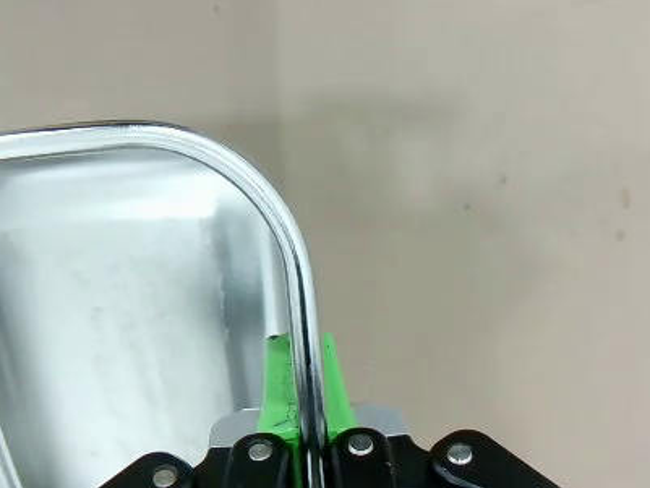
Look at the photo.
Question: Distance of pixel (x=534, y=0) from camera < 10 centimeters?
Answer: no

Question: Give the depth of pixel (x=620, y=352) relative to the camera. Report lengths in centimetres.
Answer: 34.5 centimeters

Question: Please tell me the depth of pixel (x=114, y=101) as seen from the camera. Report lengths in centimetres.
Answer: 33.6 centimeters

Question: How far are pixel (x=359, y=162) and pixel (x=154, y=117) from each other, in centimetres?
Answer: 12.4 centimeters

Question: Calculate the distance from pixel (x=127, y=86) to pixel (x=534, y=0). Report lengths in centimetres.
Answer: 25.1 centimeters

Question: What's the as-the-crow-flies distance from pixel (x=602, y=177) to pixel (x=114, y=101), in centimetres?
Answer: 30.1 centimeters

